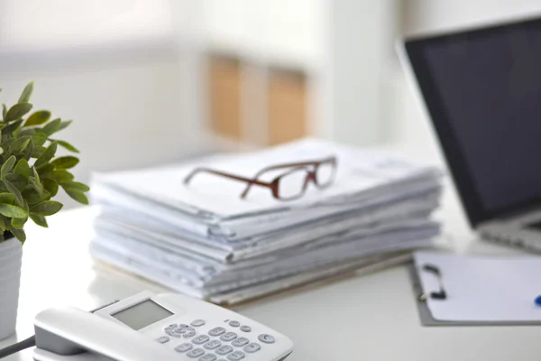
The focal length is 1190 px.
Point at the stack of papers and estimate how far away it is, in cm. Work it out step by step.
Location: (264, 223)
Edge pixels: (94, 239), (437, 204)
Apparent span = √((437 − 94)² + (239 − 204)²) = 345 px
Physical span ≈ 34.2 cm
Depth = focal length × physical span ÷ apparent span = 1190 × 34.2 ÷ 345 = 118.0 cm
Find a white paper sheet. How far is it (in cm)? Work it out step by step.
Location: (261, 199)
Edge pixels: (96, 182), (432, 169)
Apparent span = √((432 − 96)² + (182 − 169)²) = 336 px
Physical span ≈ 34.5 cm
Depth = focal length × physical span ÷ apparent span = 1190 × 34.5 ÷ 336 = 122.2 cm
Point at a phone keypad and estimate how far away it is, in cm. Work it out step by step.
Location: (214, 341)
Edge pixels: (156, 338), (275, 341)
Apparent span = √((275 − 156)² + (341 − 338)²) = 119 px
Physical span ≈ 9.7 cm
Depth = focal length × physical span ÷ apparent span = 1190 × 9.7 ÷ 119 = 97.0 cm
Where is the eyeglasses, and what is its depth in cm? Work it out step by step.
Location: (285, 180)
Edge pixels: (184, 181), (334, 176)
Apparent span = √((334 − 184)² + (181 − 176)²) = 150 px
Physical span ≈ 15.4 cm
Depth = focal length × physical span ÷ apparent span = 1190 × 15.4 ÷ 150 = 122.2 cm
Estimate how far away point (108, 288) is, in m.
1.158
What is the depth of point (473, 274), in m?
1.177
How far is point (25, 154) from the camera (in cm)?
100.8
